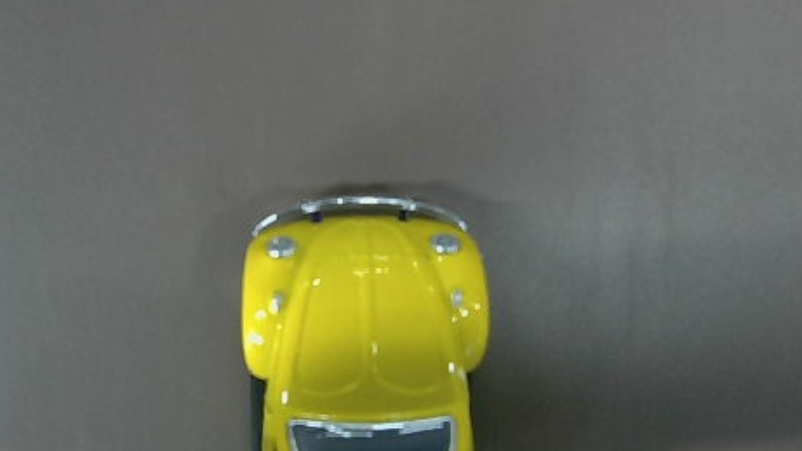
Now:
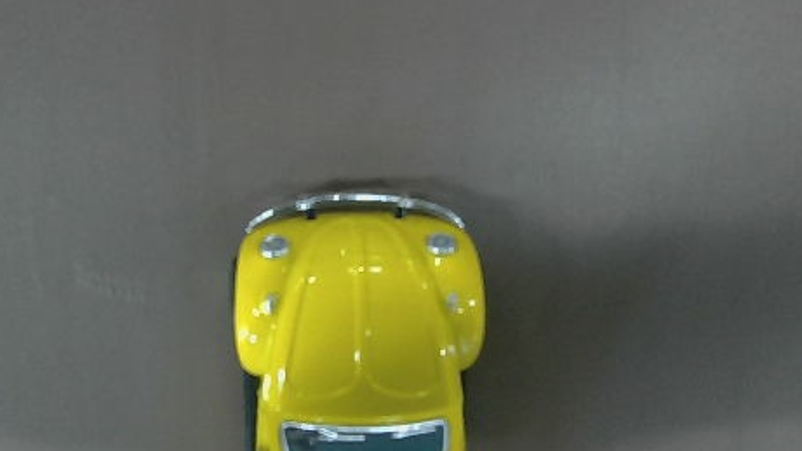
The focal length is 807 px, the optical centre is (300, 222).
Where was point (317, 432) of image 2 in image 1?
moved
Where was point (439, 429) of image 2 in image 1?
moved
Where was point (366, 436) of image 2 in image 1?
moved
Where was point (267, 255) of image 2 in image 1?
moved
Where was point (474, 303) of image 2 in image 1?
moved
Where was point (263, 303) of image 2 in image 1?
moved
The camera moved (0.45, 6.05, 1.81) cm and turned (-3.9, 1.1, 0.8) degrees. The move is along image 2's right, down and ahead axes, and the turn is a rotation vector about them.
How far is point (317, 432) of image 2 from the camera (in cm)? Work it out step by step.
In image 1: it moved, so can't triangulate
Depth by eye ≈ 13.8 cm
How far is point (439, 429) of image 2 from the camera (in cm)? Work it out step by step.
In image 1: it moved, so can't triangulate
Depth by eye ≈ 13.9 cm
